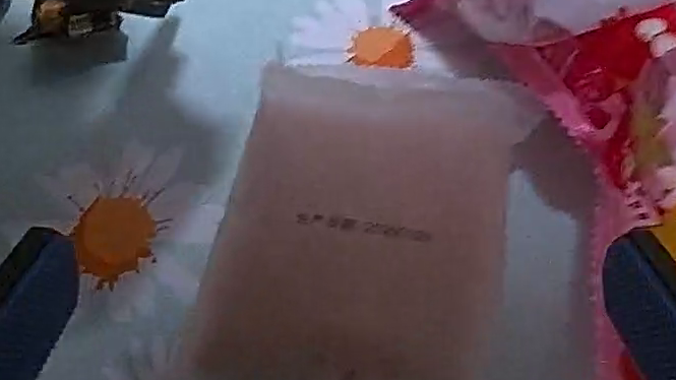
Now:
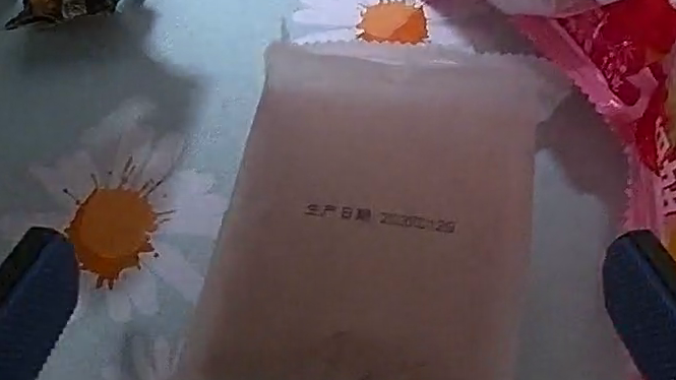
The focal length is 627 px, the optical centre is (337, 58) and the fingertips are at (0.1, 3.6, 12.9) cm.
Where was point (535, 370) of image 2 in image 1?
[507, 374]
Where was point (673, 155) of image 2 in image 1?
[637, 176]
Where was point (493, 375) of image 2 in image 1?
[470, 376]
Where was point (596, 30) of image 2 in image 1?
[570, 58]
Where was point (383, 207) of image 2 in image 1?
[368, 217]
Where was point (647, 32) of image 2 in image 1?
[616, 60]
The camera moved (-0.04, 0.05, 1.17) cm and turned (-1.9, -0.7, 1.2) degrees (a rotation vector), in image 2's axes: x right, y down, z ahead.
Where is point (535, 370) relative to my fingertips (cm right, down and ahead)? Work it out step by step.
Match in image 1: (507, 374)
Lens distortion: large, but it has little effect on this depth
Corrected for the turn = (507, 374) rotated by (1.9, 0.7, -1.2) degrees = (519, 346)
Shift in y = 346 − 370 = -24 px
Pixels from centre = 346 − 58 = 288 px
Depth = (focal length × move down − pixels from centre × move ahead) ÷ shift = (627 × 0.05 − 288 × 1.17) ÷ (-24) = (31.35 − 336.96) ÷ (-24) = -305.61 ÷ (-24) = 12.7 cm
Right of the camera ≈ 4.6 cm
Down from the camera ≈ 7.2 cm
Offset = (right, down, depth) − fingertips = (4.6, 7.2, 12.7) − (0.1, 3.6, 12.9) = (4.5, 3.6, -0.2) cm
Between the fingers? no
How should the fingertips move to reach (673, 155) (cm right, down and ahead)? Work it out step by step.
Match in image 1: (637, 176)
Lens distortion: too large to triangulate
Estimated depth ≈ 11.8 cm
Right of the camera ≈ 7.1 cm
Down from the camera ≈ 2.1 cm
Offset = (right, down, depth) − fingertips = (7.1, 2.1, 11.8) − (0.1, 3.6, 12.9) = (7.0, -1.5, -1.1) cm
Between the fingers? no
